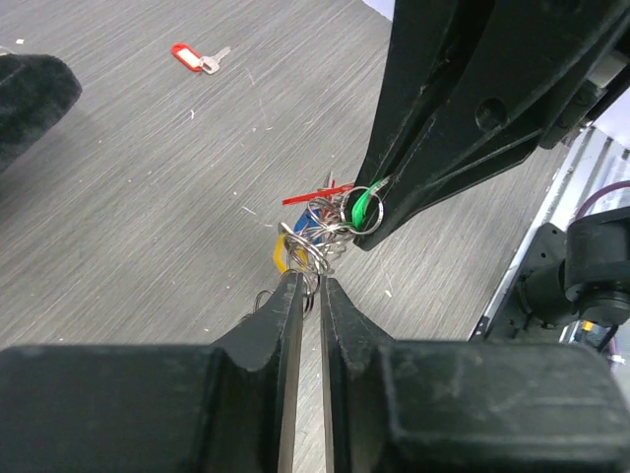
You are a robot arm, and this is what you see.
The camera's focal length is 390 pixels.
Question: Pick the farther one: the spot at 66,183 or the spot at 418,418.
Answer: the spot at 66,183

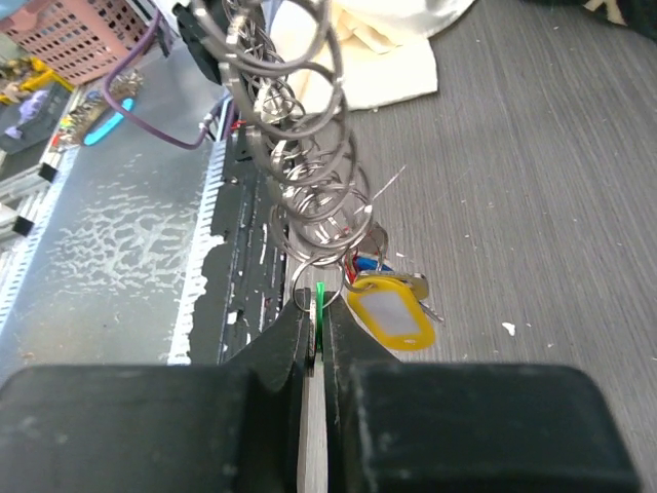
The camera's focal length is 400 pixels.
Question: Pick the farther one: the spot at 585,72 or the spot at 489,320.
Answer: the spot at 585,72

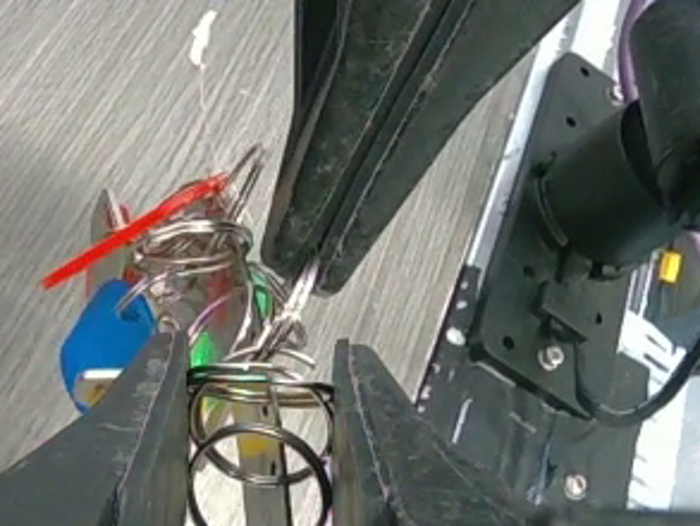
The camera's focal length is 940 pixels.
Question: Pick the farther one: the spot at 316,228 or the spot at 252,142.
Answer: the spot at 252,142

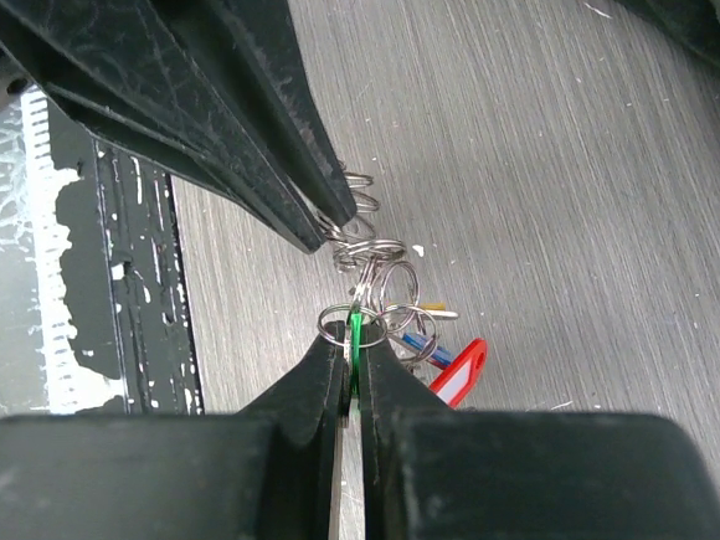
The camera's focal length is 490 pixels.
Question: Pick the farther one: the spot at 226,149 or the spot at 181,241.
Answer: the spot at 181,241

